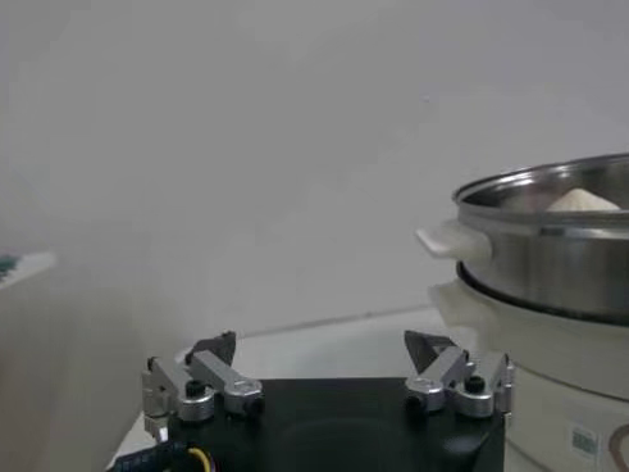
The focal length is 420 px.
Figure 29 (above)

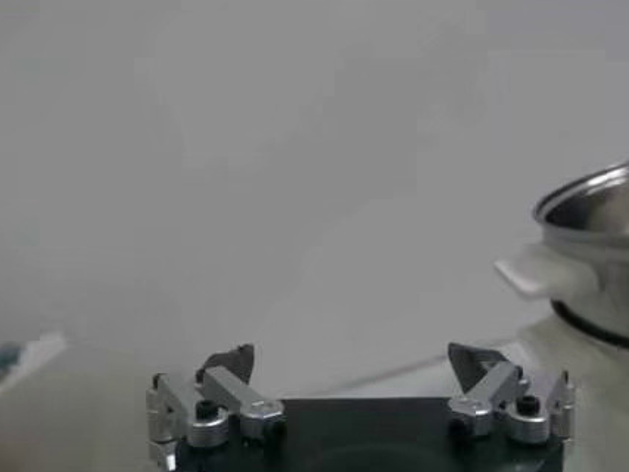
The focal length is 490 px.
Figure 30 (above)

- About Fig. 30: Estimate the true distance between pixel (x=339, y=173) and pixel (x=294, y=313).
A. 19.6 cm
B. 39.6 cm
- A.
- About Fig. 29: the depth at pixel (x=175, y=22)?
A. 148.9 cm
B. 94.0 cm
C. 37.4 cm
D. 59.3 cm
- D.
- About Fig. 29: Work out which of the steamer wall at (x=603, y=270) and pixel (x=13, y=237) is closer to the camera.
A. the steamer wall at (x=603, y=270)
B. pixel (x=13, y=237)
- A.
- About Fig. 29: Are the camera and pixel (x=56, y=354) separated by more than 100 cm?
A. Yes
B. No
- B.
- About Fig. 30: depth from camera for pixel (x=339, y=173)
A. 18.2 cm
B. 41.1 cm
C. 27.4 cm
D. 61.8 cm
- D.
